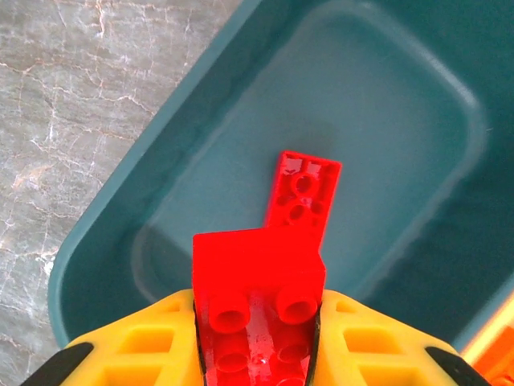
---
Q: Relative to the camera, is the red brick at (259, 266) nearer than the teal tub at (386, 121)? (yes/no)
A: yes
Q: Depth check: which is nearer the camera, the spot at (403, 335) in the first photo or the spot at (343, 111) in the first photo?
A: spot at (403, 335) in the first photo
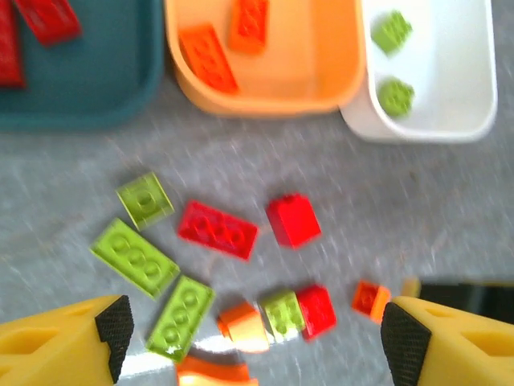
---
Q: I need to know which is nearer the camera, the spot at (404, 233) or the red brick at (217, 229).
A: red brick at (217, 229)
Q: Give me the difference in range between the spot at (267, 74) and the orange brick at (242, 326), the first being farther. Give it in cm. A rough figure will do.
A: 5
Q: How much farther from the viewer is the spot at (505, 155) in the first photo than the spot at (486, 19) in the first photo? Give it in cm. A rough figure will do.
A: 3
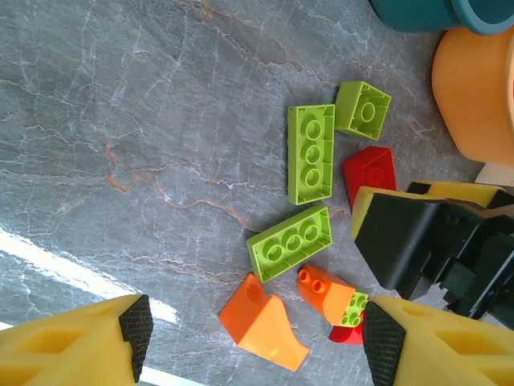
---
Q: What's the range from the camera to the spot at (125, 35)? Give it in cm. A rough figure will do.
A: 15
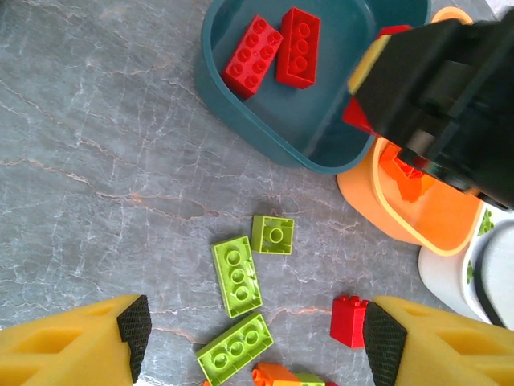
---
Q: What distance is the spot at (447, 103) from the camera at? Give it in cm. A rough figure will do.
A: 12
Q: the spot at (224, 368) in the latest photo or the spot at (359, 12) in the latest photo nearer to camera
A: spot at (224, 368) in the latest photo
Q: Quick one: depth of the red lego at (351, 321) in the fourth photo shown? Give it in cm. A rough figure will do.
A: 30
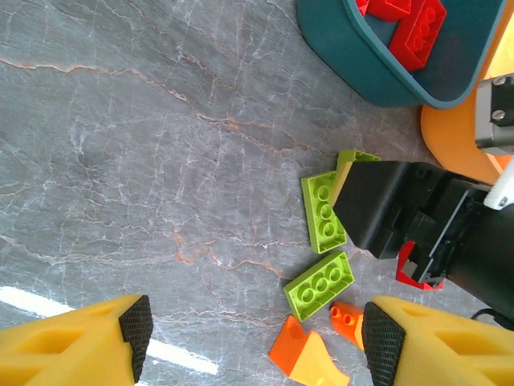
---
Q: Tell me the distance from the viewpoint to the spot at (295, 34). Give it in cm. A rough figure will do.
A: 25
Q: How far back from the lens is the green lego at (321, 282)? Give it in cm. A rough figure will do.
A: 27
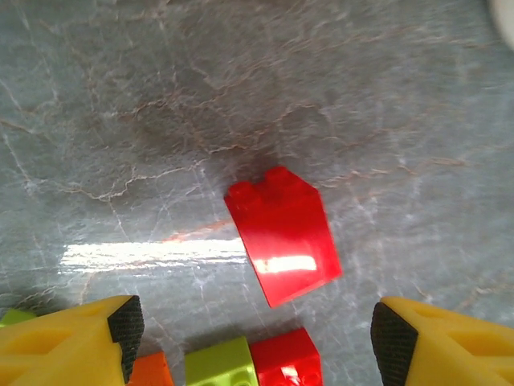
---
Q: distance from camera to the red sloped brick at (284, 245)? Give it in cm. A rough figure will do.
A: 11
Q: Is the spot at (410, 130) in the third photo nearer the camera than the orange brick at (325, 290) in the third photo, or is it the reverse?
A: orange brick at (325, 290) in the third photo
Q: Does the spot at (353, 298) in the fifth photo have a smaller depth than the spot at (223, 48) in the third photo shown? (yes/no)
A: no
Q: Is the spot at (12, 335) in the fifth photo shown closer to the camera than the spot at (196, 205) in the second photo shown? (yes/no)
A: yes
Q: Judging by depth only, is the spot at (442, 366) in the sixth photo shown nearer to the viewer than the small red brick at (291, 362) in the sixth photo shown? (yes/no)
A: yes
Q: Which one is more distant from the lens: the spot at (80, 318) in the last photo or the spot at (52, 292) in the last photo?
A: spot at (52, 292) in the last photo
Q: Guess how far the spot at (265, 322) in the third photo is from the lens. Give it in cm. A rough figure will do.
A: 20
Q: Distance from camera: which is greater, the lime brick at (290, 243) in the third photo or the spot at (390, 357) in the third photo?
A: lime brick at (290, 243) in the third photo
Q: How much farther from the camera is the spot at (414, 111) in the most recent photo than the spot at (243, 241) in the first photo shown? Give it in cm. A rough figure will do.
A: 7
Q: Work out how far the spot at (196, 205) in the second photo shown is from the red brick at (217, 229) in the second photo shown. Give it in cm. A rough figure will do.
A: 3
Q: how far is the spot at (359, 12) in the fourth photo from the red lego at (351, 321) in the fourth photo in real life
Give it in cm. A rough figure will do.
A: 33
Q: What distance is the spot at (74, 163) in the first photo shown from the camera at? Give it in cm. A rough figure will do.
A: 19
